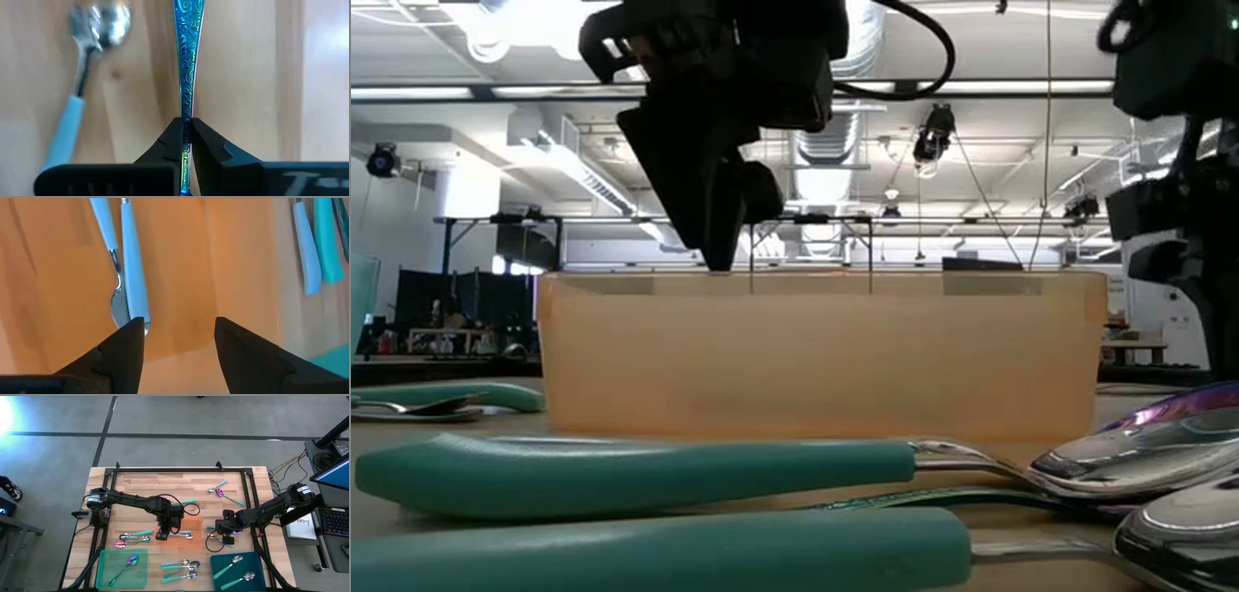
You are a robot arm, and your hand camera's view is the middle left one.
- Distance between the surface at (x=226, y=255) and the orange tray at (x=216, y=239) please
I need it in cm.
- I'd say 1.7 centimetres.
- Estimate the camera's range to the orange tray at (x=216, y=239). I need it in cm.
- 20.1 centimetres from the camera.
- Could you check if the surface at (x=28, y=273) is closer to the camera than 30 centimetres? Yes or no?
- yes
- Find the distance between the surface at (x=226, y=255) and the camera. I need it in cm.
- It's 20.6 centimetres away.
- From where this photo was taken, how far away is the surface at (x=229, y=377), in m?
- 0.092 metres, roughly.
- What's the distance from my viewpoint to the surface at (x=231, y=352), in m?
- 0.089 metres or so.
